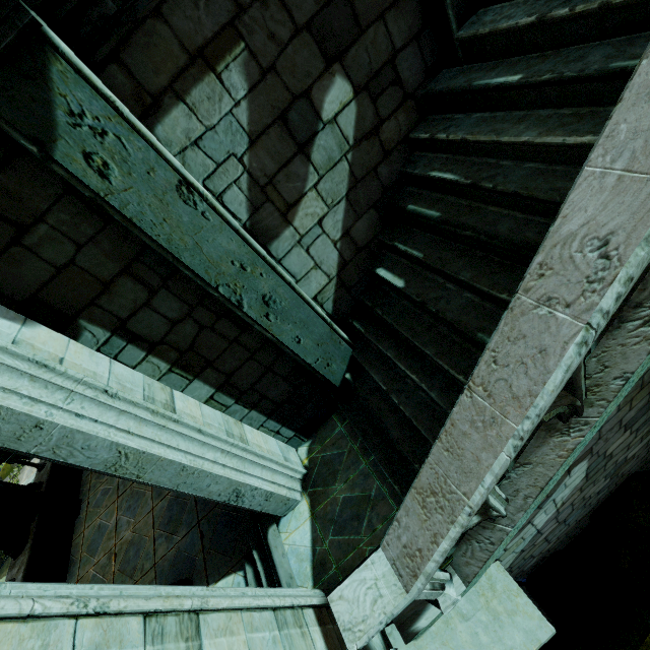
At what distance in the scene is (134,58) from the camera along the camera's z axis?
7.62 ft

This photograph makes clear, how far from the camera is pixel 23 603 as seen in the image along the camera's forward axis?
1324 millimetres

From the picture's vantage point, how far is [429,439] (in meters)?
3.25

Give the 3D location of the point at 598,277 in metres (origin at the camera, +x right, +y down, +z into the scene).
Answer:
(1.12, -0.19, 1.33)

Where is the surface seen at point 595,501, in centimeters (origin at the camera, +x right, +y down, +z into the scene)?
(459, 299, 551)

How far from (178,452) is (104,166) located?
250 centimetres

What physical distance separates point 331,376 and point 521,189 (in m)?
2.99

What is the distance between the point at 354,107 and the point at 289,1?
0.93 m

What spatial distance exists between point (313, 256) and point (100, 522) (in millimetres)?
9039

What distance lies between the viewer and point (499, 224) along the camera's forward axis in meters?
2.73

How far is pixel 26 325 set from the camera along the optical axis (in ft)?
8.31

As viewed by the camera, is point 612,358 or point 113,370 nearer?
point 612,358

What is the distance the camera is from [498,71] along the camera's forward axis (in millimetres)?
2758

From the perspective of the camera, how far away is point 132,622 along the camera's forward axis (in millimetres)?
1609

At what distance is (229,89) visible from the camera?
8.69 ft

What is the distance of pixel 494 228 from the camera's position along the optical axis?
108 inches

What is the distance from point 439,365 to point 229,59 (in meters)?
3.25

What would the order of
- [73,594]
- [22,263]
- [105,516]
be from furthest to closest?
[105,516], [22,263], [73,594]

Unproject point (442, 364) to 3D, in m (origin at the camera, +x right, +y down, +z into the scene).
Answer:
(1.12, 0.37, 3.10)

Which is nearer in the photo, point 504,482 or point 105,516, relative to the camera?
point 504,482

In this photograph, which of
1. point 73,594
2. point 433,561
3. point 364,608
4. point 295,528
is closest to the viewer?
point 73,594

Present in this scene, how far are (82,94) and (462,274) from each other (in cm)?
313

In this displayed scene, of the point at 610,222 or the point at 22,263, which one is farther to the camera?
the point at 22,263
